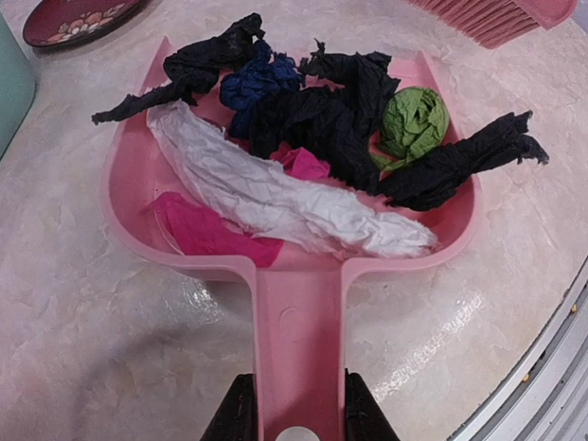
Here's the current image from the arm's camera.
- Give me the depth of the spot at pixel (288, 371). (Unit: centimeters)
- Close to 8.4 cm.
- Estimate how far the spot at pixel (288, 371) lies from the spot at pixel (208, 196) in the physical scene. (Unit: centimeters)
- Somewhere around 6.5 cm.
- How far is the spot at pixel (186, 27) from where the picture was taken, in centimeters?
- The depth is 25.0 cm.
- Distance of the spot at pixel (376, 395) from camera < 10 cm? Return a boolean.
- False
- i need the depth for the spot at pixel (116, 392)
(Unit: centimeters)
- 15.4 cm from the camera.
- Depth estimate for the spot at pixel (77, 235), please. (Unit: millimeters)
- About 183 mm.
